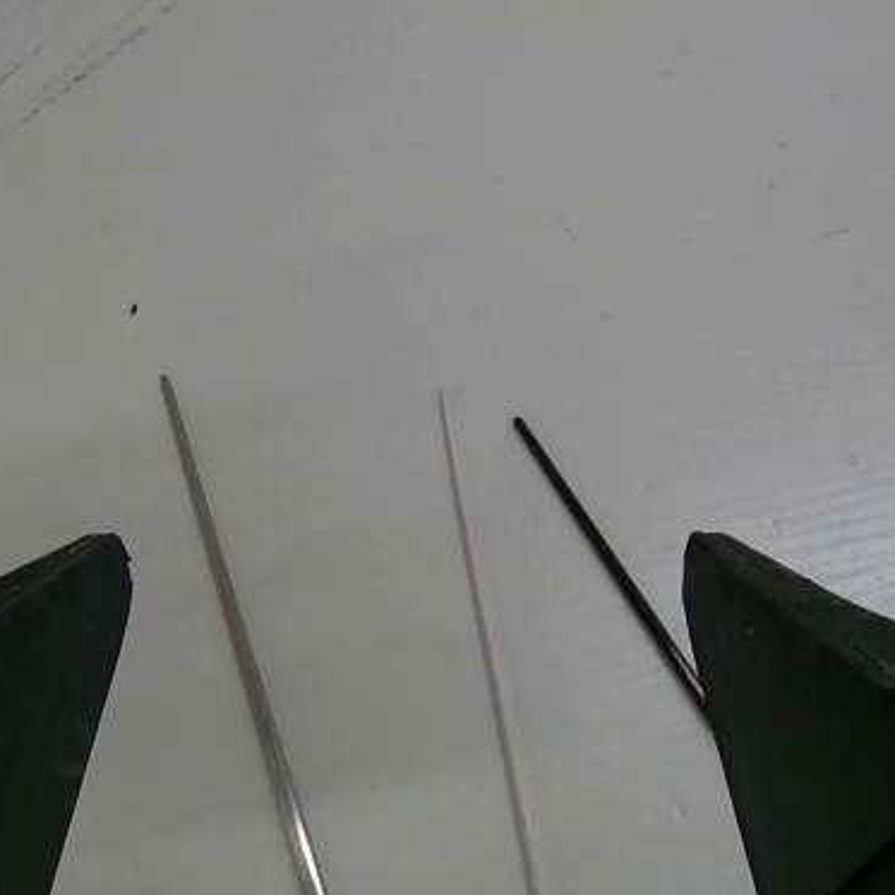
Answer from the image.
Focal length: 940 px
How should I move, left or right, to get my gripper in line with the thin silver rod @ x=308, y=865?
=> left
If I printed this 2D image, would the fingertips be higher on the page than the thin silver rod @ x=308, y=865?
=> yes
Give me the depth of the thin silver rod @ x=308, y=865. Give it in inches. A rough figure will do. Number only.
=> 11
